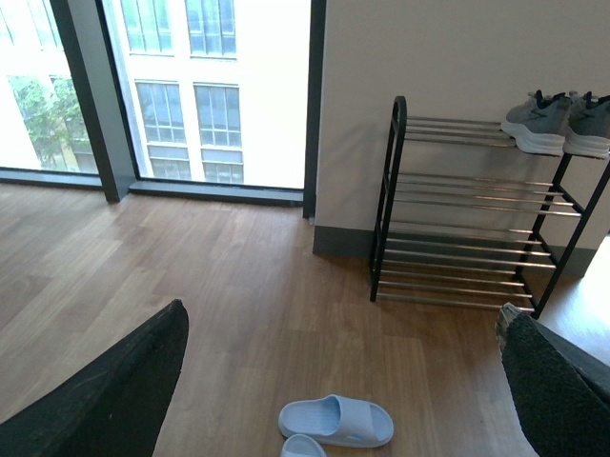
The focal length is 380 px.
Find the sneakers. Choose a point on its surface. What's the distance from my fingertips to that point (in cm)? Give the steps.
Where the fingertips would meet: at (337, 313), depth ≈ 10.2 cm
Sneakers: at (560, 124), depth ≈ 73.1 cm
Ahead = object depth − fingertip depth = 73.1 − 10.2 = 62.9 cm
Right of the fingertips ≈ 48.8 cm
Down from the fingertips ≈ -23.4 cm
Distance = √(ahead² + right² + down²) = √(62.9² + 48.8² + (-23.4)²) = 83.0 cm
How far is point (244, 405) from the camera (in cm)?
77.5
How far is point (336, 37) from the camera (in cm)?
90.8
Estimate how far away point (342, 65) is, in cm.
94.1
